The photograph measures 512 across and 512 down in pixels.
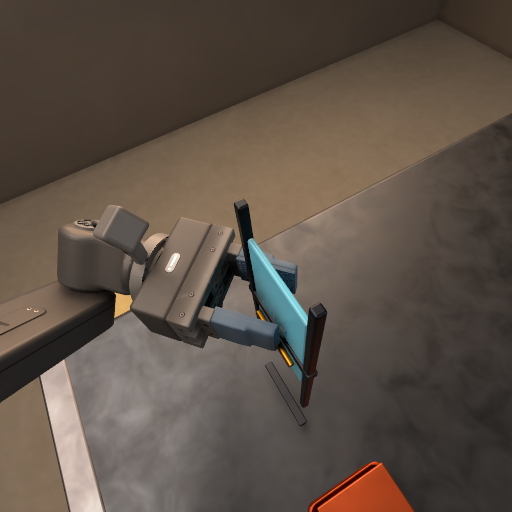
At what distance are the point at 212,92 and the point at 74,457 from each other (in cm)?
190.2

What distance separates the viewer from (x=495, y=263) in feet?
1.987

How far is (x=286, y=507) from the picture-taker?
17.85 inches

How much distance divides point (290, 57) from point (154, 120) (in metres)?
0.851

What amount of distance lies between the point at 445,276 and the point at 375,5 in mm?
2152

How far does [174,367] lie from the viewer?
558mm

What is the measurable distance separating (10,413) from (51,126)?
4.049 ft

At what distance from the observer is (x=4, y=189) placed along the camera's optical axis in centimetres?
182.0

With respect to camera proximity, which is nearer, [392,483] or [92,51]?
[392,483]

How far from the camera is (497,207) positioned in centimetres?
66.4

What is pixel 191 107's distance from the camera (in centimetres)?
200.7

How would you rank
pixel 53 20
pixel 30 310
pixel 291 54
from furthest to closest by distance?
pixel 291 54, pixel 53 20, pixel 30 310

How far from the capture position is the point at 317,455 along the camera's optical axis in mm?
480

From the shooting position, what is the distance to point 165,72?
5.890 feet

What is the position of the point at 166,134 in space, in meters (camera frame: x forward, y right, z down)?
(2.048, -0.498, -0.676)

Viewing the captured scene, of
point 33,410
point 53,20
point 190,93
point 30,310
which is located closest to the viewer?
point 30,310

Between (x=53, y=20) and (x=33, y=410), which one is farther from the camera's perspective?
(x=53, y=20)

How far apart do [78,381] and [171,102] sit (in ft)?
5.578

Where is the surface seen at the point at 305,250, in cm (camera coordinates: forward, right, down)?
(64.9, 8.7, -1.0)

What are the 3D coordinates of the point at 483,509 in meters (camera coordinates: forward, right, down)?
(0.437, 0.270, 0.301)

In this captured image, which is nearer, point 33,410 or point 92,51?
point 33,410

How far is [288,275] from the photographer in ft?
0.996

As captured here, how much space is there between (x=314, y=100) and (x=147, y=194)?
1085mm
